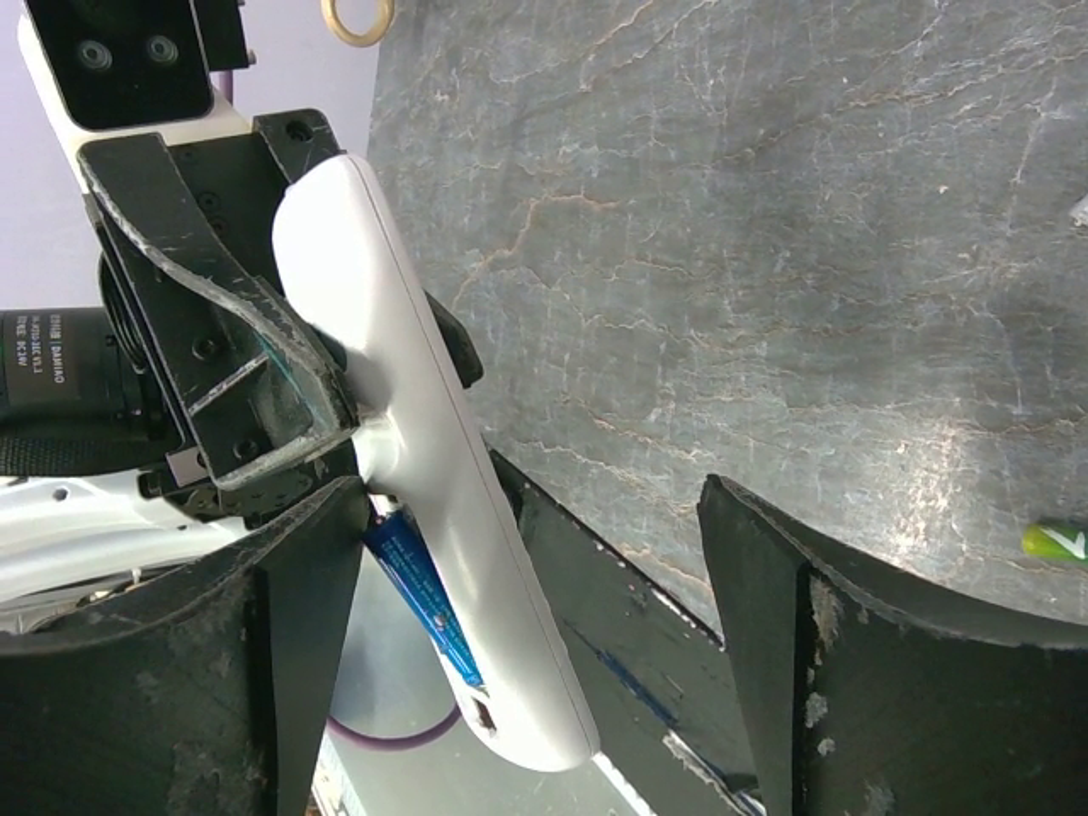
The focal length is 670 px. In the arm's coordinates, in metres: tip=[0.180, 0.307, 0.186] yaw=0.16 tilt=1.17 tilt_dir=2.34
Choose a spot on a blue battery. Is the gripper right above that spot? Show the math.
Blue battery: at (417, 587)
Going straight down, the gripper lands at: (530, 490)
Offset right in the image ≈ -0.009 m
Offset up in the image ≈ -0.020 m
Image right, in the arm's axes = (cos(yaw), sin(yaw)) = (cos(0.16), sin(0.16)) = (0.987, 0.159)
Image up, in the arm's axes = (-sin(yaw), cos(yaw)) = (-0.159, 0.987)
Move = offset right × image right + offset up × image up = -0.009 × (0.987, 0.159) + (-0.020) × (-0.159, 0.987) = (-0.006, -0.021) m
Target = tip + move = (0.180, 0.307) + (-0.006, -0.021) = (0.174, 0.286) m
Length of the move = √((-0.006)² + (-0.021)²) = 0.022 m
Lined up (within 0.02 m)? 0.022 ≥ 0.02, so no
